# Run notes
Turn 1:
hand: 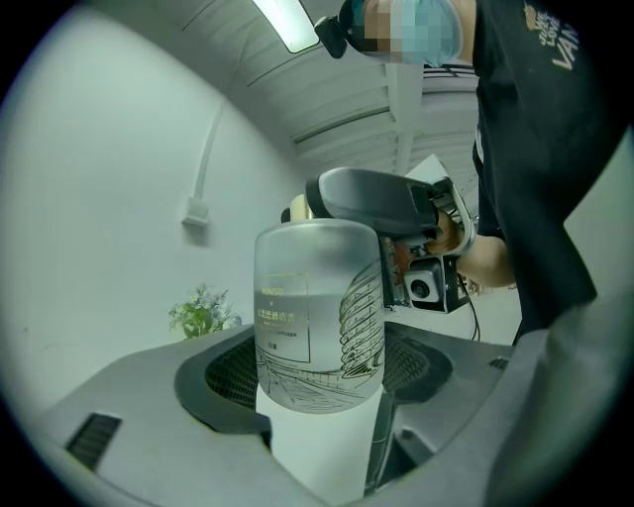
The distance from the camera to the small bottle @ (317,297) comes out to 5.6 cm.
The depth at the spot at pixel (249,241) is 75.6 cm.
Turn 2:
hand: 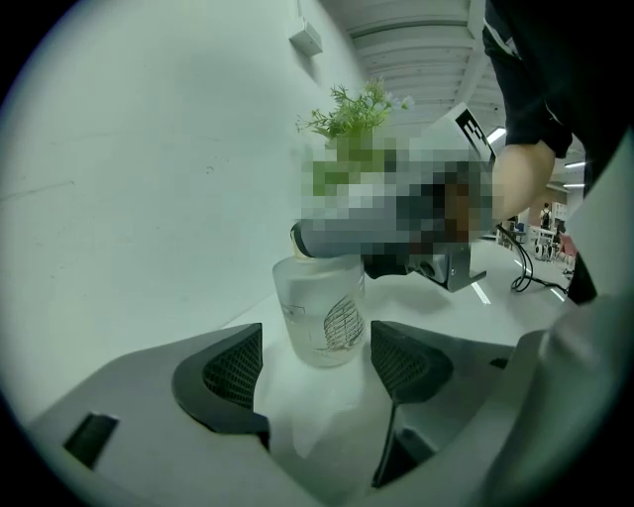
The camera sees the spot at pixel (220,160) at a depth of 13.9 cm.
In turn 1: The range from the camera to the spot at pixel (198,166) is 50.8 cm.
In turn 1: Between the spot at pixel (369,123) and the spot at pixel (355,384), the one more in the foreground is the spot at pixel (355,384).
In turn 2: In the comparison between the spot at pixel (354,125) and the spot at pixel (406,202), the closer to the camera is the spot at pixel (406,202).
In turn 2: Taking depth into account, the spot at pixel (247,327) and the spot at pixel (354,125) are 26.1 cm apart.
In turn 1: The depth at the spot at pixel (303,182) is 167.6 cm.
